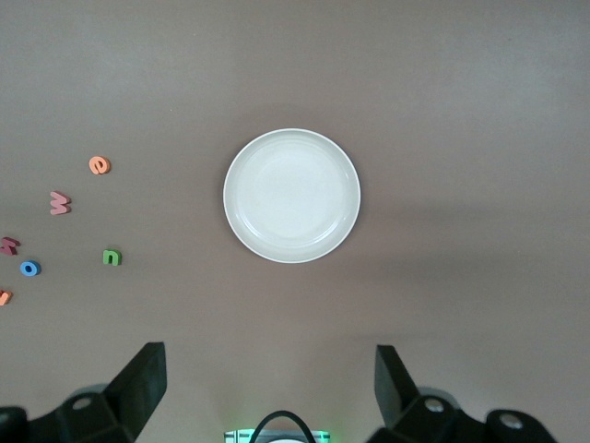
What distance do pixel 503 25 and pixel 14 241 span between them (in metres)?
0.78

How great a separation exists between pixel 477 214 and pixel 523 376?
1.066 ft

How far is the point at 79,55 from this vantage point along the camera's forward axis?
0.48 meters

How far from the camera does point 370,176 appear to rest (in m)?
0.53

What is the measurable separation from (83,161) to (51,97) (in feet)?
0.31

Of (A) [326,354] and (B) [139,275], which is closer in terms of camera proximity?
(B) [139,275]

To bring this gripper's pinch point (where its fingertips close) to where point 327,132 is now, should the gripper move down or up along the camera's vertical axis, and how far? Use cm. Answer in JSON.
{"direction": "up", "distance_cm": 19.0}

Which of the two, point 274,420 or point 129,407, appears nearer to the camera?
point 129,407

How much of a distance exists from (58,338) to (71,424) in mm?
624

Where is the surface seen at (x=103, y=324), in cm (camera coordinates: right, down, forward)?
(-32.5, 17.0, 59.4)

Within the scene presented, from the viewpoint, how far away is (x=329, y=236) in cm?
54.7

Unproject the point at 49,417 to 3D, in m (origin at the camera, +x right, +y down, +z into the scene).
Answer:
(-0.074, 0.058, 0.106)

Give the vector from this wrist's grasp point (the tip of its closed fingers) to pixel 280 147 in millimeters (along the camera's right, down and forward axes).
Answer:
(-13, -169, 351)

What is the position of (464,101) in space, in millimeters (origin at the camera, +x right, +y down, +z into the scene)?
(240, -174, 509)

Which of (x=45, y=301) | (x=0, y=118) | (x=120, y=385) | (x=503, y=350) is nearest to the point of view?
(x=120, y=385)

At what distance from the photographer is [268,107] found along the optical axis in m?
0.51

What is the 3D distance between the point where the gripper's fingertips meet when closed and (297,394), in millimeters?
537

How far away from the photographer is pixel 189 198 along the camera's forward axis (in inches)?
21.21

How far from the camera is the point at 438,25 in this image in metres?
0.48

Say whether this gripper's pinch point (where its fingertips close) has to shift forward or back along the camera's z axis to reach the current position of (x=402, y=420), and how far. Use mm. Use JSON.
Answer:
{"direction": "back", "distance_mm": 63}

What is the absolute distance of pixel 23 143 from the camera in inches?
20.15

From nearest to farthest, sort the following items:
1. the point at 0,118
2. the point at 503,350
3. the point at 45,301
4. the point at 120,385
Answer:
the point at 120,385
the point at 0,118
the point at 45,301
the point at 503,350

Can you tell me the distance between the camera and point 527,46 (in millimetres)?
491

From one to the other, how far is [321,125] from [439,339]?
16.26 inches

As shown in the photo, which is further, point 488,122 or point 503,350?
point 503,350

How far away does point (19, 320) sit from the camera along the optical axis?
1.932ft

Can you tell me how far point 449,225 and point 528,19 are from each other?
0.30 m
